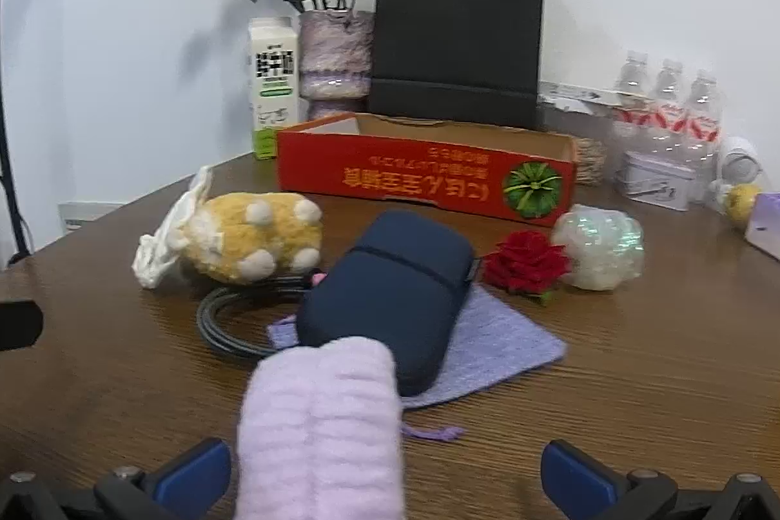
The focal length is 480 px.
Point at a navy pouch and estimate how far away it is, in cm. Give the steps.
Pixel: (398, 288)
Edge pixels: (335, 265), (453, 325)
Apparent size = sqrt((453 - 335)^2 + (325 - 265)^2) = 132 px
True size: about 6.9 cm
Depth = focal length * true size / apparent size = 480 * 6.9 / 132 = 25.1 cm
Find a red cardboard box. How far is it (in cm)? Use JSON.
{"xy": [474, 168], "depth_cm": 44.9}
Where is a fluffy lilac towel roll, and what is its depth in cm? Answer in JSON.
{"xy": [320, 503], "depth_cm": 13.0}
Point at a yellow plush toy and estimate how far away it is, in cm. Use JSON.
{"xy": [241, 239], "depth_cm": 25.5}
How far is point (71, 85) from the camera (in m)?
0.920
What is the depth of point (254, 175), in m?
0.612
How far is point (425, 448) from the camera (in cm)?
19.9
